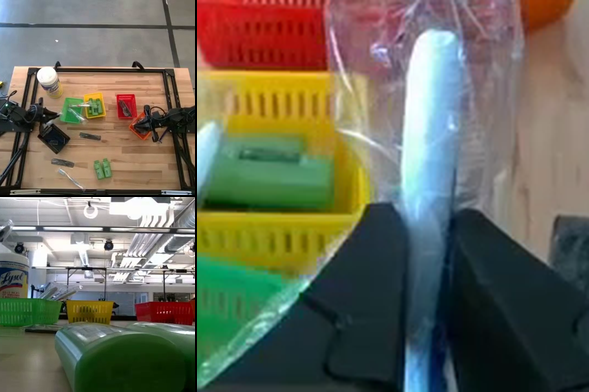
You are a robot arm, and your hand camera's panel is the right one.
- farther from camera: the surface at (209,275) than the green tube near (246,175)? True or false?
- False
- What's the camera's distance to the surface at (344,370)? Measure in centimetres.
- 6.3 cm
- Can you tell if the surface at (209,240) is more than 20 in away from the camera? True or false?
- False
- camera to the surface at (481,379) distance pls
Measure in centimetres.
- 8.0 cm
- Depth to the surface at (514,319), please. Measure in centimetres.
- 7.3 cm
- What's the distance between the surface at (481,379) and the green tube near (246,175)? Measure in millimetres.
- 260 mm
